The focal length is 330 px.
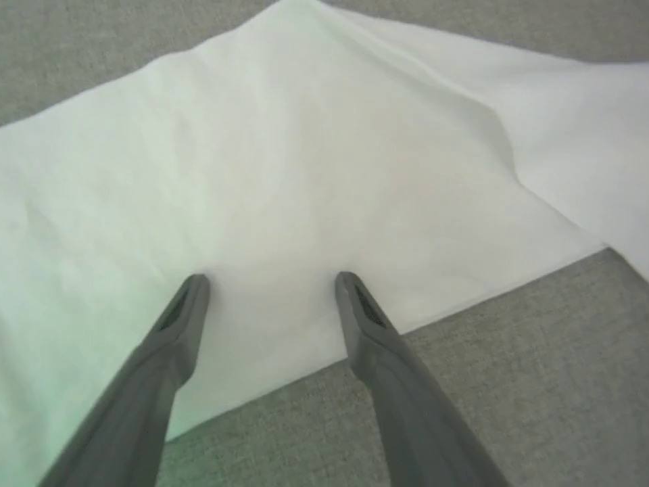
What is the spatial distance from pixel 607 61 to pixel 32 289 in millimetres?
240

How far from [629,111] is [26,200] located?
23.1 centimetres

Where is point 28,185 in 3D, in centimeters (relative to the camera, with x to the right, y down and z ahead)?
(-9.9, -1.9, 9.9)

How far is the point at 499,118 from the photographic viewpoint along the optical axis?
13.1 centimetres

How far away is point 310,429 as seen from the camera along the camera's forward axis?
0.098m

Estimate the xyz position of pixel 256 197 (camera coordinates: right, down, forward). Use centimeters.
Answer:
(-2.3, -1.5, 10.9)

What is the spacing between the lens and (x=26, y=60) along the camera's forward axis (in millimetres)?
109

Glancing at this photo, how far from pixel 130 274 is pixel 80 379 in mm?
35

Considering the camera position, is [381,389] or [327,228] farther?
[327,228]

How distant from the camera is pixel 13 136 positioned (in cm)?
10.1

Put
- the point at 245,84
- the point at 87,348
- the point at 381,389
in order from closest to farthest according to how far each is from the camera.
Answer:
1. the point at 381,389
2. the point at 87,348
3. the point at 245,84

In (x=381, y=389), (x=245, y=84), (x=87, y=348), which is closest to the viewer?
(x=381, y=389)

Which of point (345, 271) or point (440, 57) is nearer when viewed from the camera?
point (345, 271)

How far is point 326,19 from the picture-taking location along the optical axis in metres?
0.132

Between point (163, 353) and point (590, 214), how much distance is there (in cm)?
14.8

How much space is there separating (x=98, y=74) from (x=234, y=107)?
0.053 m

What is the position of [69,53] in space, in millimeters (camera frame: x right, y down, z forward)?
(-97, -73, 112)

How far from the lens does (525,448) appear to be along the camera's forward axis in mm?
109

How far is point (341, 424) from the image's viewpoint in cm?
10.0

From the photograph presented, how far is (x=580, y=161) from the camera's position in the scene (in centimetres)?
13.3

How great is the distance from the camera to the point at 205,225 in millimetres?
105

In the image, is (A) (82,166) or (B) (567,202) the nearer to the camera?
(A) (82,166)
